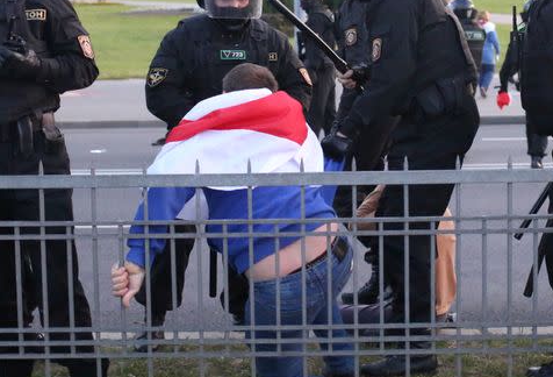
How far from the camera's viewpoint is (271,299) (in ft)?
13.8

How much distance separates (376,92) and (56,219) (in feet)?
4.92

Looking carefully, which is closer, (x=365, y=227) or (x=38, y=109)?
(x=38, y=109)

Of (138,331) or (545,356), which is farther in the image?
(545,356)

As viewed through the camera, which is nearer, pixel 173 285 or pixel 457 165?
pixel 173 285

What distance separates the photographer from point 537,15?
16.2 ft

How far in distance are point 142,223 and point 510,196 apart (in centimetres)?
122

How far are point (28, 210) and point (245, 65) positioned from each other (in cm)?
94

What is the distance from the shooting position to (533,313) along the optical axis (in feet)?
13.7

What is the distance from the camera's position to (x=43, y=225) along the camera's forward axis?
4.08 metres

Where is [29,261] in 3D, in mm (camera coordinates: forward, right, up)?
(4662, -934, -274)

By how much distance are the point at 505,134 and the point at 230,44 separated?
1007 centimetres

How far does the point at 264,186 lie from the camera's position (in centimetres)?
412

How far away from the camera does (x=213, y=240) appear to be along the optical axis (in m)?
4.20

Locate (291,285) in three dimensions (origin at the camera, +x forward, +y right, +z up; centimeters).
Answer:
(419, 5, -33)

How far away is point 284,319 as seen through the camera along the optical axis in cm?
423

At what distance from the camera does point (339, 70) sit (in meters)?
6.11

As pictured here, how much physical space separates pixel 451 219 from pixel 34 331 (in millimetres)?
1479

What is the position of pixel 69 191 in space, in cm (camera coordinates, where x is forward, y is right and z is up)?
(453, -76, -1)

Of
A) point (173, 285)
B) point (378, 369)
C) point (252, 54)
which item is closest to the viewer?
point (173, 285)

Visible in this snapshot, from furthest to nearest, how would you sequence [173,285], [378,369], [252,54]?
[252,54], [378,369], [173,285]

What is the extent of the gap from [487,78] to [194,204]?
15257 mm

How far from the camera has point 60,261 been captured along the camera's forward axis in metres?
4.51
